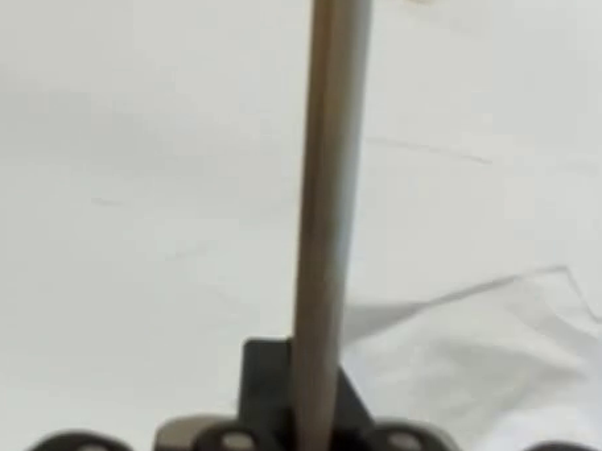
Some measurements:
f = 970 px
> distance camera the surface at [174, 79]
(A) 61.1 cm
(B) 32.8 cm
B
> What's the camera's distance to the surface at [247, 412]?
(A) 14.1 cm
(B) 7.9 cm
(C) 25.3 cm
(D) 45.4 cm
A
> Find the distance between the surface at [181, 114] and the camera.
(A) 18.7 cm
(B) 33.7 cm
B
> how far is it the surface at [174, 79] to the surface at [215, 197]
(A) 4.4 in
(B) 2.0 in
B
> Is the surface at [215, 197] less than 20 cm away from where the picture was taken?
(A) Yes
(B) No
B
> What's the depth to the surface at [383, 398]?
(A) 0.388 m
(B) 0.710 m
A
